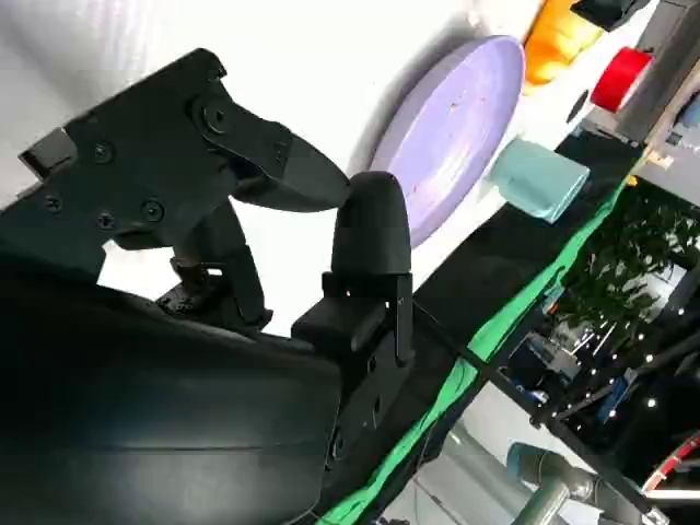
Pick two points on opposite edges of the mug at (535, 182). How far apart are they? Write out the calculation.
Physical span ≈ 7.9 cm
Endpoints: (521, 211), (551, 151)
Span in pixels = √((551 - 521)² + (211 - 151)²) = 67 px
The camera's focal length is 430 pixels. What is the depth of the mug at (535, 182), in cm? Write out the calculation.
Distance from the camera = focal length · physical span / span in pixels = 430 · 7.9 / 67 = 50.7 cm
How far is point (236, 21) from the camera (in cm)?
16.7
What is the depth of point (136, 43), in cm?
14.5
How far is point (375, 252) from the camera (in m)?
0.117
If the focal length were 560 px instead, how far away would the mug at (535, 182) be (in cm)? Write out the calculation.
Distance from the camera = focal length · physical span / span in pixels = 560 · 7.9 / 67 = 66.0 cm
